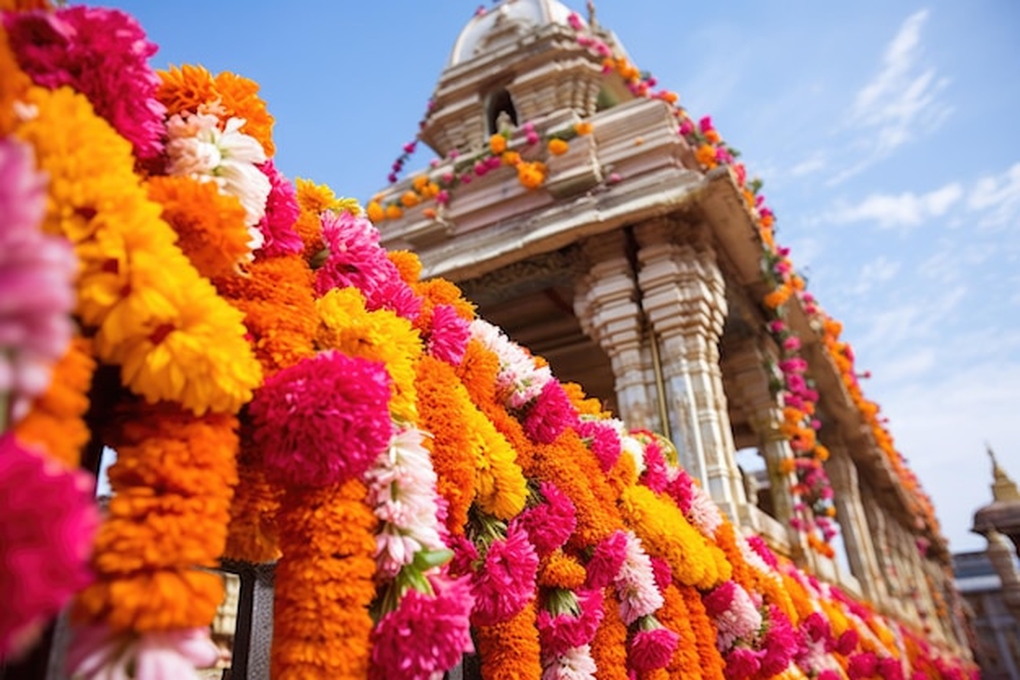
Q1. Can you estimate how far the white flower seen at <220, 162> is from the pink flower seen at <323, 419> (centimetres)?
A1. About 20.5 cm.

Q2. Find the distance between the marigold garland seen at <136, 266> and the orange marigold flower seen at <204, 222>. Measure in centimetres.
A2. About 6.9 cm.

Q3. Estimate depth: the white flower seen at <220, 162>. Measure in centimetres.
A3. About 58.5 cm.

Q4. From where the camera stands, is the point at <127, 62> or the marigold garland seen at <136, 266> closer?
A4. The marigold garland seen at <136, 266>.

